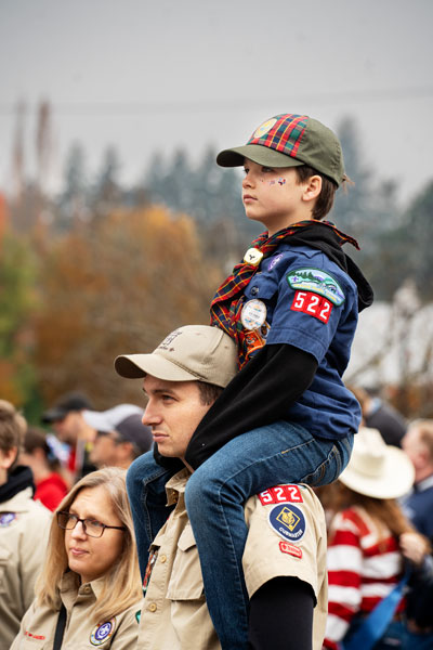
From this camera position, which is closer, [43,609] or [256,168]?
[256,168]

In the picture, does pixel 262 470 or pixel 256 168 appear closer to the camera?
pixel 262 470

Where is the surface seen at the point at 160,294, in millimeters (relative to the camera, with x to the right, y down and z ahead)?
(-1596, -883, 48094)

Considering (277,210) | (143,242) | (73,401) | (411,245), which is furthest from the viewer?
(143,242)

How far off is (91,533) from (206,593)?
2391mm

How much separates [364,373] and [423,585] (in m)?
21.6

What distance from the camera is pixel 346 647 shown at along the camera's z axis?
9891mm

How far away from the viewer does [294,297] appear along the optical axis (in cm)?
554

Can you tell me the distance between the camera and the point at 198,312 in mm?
39656

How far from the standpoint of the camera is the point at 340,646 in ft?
32.4

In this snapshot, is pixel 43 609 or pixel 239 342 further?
pixel 43 609

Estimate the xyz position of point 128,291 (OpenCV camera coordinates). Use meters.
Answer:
(-3.33, -1.25, 63.44)

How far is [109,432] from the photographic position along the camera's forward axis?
1245 cm

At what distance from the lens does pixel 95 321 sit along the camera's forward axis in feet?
193

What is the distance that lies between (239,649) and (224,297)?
1491 mm

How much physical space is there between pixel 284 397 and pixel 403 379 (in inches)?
1024

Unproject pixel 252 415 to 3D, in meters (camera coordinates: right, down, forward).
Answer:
(0.12, 0.29, 5.38)

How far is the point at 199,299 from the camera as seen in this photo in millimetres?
39375

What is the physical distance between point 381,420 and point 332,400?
417 inches

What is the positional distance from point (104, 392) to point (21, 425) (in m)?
45.0

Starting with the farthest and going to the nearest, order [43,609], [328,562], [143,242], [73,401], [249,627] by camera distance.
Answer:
[143,242]
[73,401]
[328,562]
[43,609]
[249,627]

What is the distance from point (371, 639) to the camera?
9.75 metres

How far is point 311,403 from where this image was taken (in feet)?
18.5
